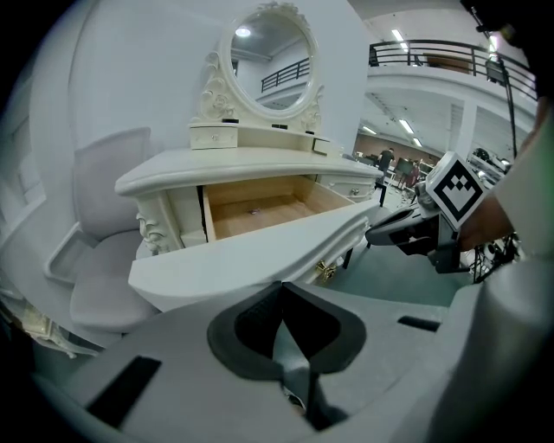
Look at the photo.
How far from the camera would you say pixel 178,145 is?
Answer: roughly 43.6 cm
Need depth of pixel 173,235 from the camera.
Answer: roughly 23.5 cm
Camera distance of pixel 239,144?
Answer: roughly 54.1 cm
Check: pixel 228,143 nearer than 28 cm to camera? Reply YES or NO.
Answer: NO
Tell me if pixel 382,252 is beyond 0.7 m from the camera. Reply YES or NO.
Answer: YES
